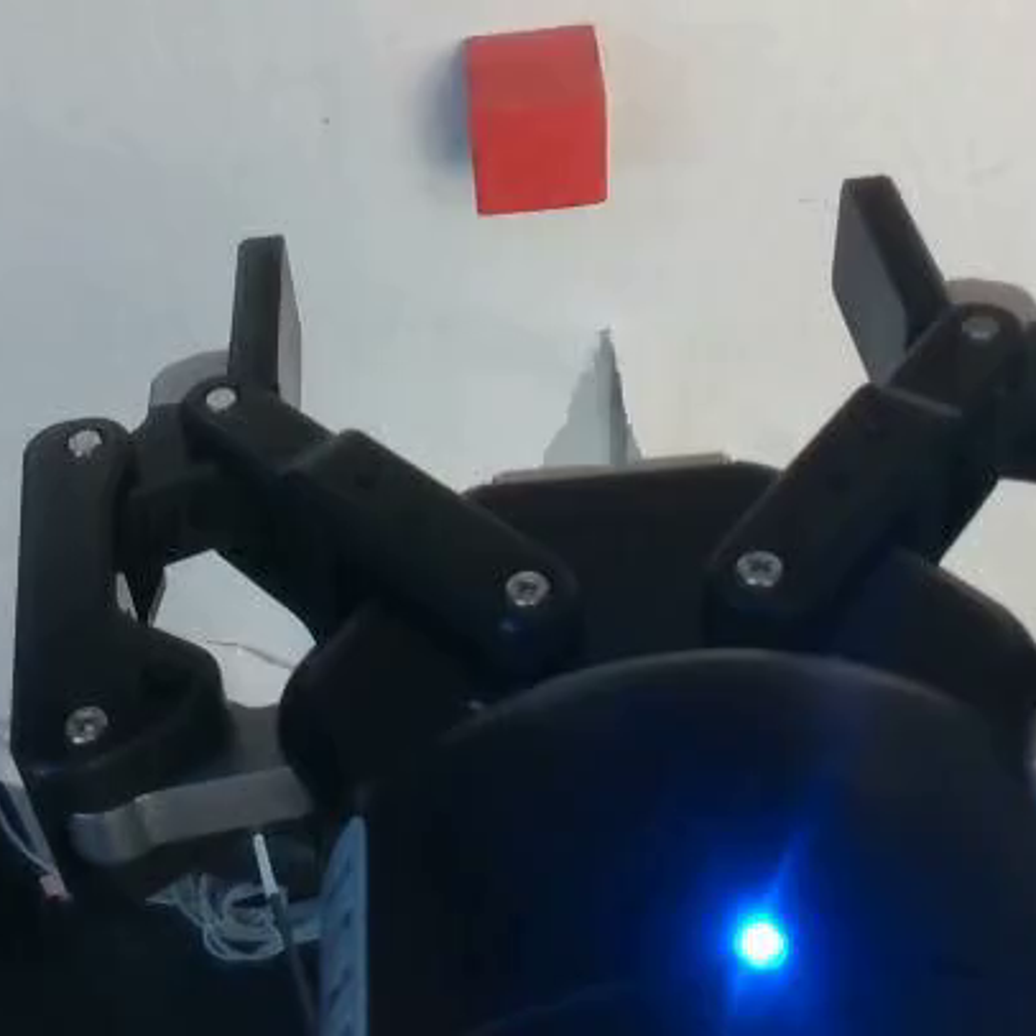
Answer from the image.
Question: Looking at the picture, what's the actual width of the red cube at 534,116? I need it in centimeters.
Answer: 4.9cm

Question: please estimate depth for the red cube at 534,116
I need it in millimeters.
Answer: 559mm

